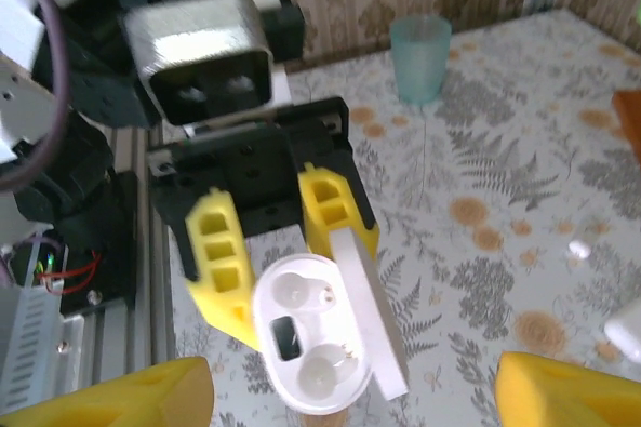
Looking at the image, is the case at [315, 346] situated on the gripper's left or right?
Left.
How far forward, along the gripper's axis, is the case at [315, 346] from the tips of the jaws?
~4.9 centimeters.
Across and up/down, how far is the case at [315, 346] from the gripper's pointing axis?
1.3 centimeters left / 3.6 centimeters down.
